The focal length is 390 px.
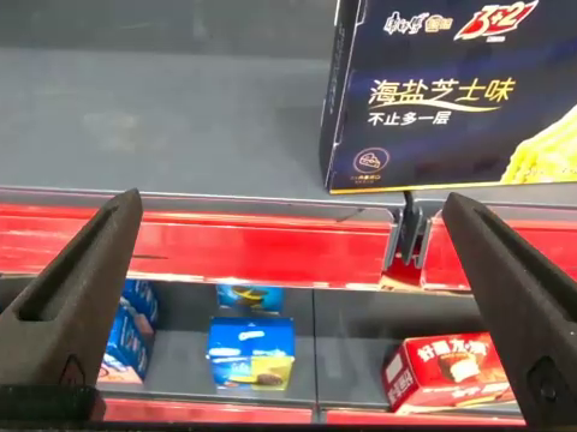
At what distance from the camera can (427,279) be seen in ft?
0.705

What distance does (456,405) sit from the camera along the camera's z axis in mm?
495

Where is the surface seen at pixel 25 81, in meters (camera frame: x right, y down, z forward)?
(-0.178, -0.092, 0.254)

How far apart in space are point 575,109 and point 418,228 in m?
0.085

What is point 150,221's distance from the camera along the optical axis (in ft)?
0.646

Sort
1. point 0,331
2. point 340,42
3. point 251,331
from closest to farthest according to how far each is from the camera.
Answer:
point 0,331, point 340,42, point 251,331

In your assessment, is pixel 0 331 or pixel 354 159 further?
pixel 354 159

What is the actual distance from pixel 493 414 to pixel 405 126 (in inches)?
19.74

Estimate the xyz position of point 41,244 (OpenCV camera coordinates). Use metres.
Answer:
(-0.132, 0.015, 0.202)

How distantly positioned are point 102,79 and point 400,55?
20.2 cm

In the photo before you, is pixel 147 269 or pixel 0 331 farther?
pixel 147 269

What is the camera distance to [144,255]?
0.206m

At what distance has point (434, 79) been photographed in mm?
161

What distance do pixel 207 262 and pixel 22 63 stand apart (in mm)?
206

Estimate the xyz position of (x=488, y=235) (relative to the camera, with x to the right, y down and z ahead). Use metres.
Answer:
(0.051, 0.005, 0.102)

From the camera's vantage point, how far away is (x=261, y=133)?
23.2cm

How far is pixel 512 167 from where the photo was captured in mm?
204

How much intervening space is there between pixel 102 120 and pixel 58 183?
0.053 metres

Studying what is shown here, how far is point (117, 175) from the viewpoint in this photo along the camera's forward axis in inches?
8.12

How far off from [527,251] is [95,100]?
248 millimetres

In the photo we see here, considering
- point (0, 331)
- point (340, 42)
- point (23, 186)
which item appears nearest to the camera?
point (0, 331)

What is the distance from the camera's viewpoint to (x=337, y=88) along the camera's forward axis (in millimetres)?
172
